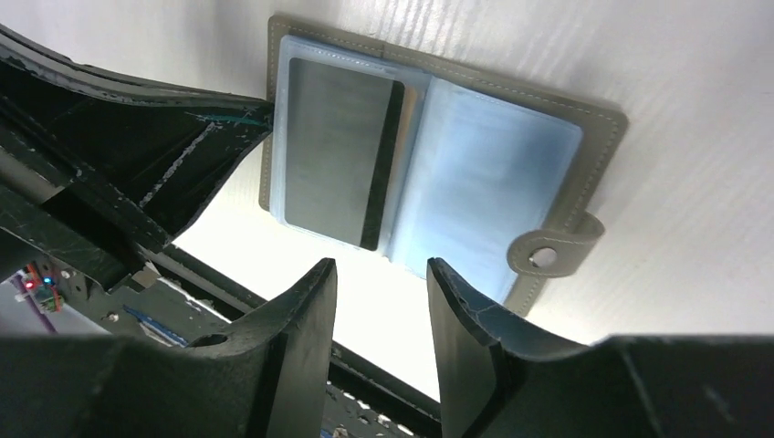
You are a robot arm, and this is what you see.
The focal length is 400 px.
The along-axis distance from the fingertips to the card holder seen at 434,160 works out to 5.5 centimeters.
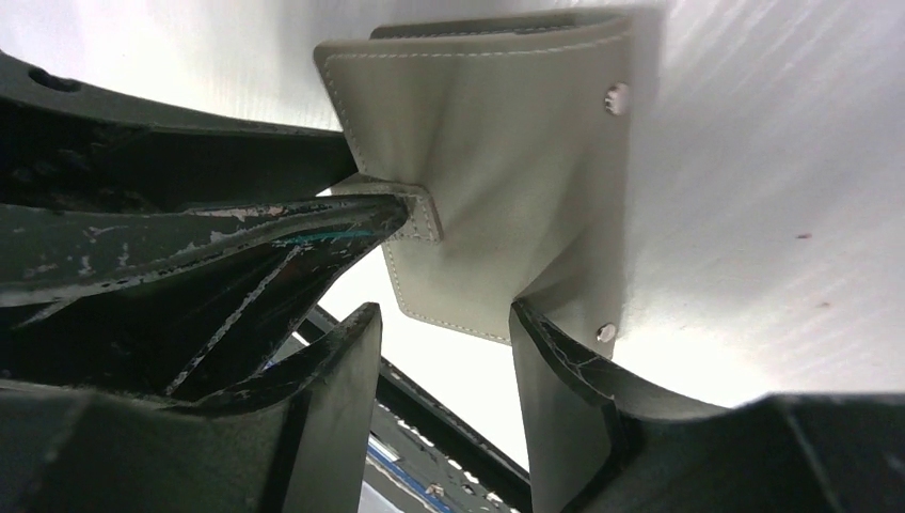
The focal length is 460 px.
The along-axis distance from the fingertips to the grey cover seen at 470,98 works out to 1.9 centimeters.
